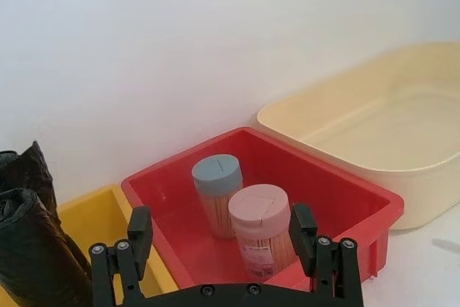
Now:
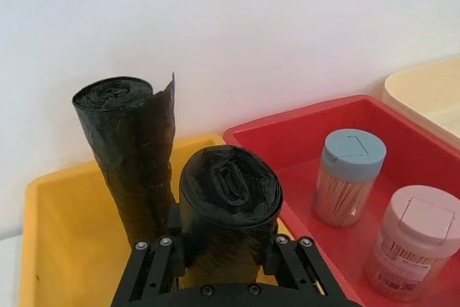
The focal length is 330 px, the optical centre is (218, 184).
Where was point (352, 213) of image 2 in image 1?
hidden
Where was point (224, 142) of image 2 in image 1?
[121, 190]
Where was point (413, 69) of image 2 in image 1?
[283, 99]
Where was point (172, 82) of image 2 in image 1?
[33, 147]
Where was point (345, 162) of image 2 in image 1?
[204, 181]
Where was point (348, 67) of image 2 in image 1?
[223, 109]
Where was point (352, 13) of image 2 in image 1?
[208, 69]
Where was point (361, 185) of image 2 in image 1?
[226, 198]
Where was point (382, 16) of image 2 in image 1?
[235, 65]
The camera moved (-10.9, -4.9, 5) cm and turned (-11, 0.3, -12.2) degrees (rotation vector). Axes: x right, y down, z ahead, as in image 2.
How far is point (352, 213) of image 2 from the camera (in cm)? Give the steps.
Same point in image 1: hidden, so can't triangulate
Depth ≈ 30.1 cm
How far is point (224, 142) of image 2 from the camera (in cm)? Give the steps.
Same point in image 1: (121, 190)
Lens distortion: small
With the camera's turn undone = (121, 190) rotated by (11, -0.3, 12.2) degrees = (125, 105)
Disparity in x = 125 − 224 = -99 px
Pixels from centre = 125 − 218 = -93 px
Depth = (focal length × move right − pixels from centre × move ahead) ÷ disparity = (330 × (-10.9) − (-93) × 5) ÷ (-99) = (-3597 − (-465)) ÷ (-99) = -3132 ÷ (-99) = 31.6 cm
